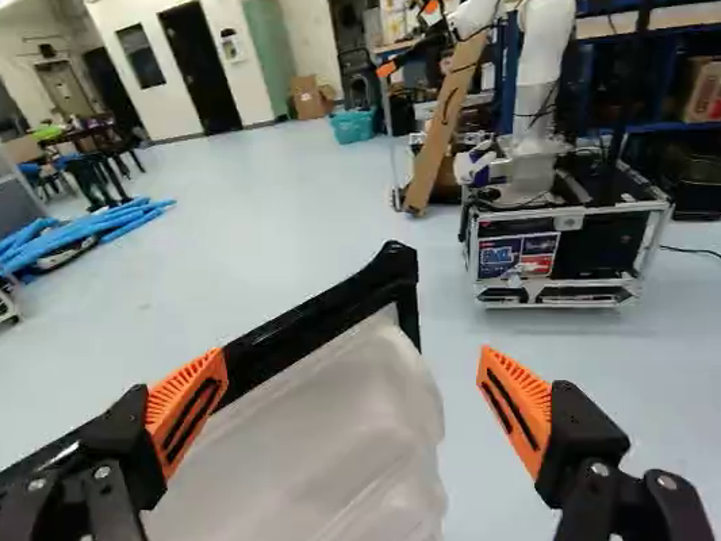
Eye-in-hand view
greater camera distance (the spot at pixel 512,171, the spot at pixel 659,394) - the spot at pixel 512,171
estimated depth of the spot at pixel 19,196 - 2.62 meters
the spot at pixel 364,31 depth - 6.02 meters
